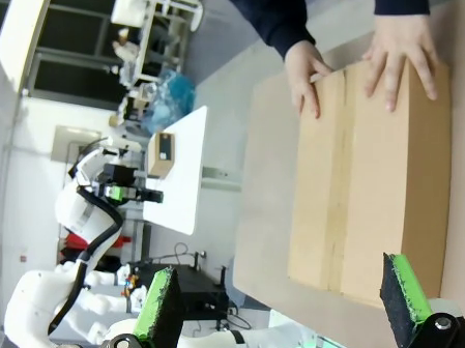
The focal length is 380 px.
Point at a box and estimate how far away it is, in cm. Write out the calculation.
Location: (374, 166)
Edge pixels: (363, 302), (381, 81)
Size in the image = √((381 - 363)² + (302 - 81)²) = 222 px
Actual size ≈ 30.3 cm
Depth = focal length × actual size / size in the image = 380 × 30.3 / 222 = 51.9 cm
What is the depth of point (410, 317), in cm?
10.2
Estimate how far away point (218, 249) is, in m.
3.585
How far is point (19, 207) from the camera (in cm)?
448.2
